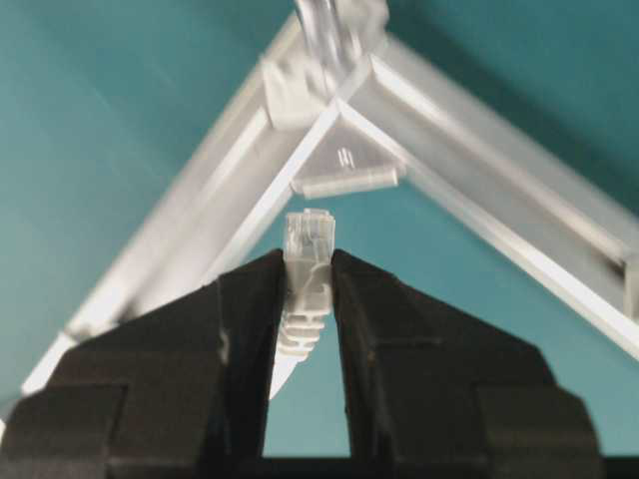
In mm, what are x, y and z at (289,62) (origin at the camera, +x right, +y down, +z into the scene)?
(-9, -62, 217)

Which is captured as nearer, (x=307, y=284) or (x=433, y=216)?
(x=307, y=284)

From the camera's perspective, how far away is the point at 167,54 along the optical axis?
0.806 feet

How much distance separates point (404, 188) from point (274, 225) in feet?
0.16

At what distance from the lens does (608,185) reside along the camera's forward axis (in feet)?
0.76

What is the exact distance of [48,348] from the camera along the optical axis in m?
0.25

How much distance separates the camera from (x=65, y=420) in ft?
0.23

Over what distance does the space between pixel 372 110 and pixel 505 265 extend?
75 millimetres

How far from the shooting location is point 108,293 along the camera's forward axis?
226mm

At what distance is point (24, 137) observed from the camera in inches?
9.85

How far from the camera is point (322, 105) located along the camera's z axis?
8.60 inches

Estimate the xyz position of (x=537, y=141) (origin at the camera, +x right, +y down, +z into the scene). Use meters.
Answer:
(0.080, -0.039, 0.233)

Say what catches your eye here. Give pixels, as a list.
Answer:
- clear plug [309, 239]

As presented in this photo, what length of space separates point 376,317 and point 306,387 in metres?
0.15

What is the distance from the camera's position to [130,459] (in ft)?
0.21

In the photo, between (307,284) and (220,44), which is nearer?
(307,284)

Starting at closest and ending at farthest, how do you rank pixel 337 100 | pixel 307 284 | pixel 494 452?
pixel 494 452 < pixel 307 284 < pixel 337 100

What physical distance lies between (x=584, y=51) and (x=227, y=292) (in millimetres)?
185
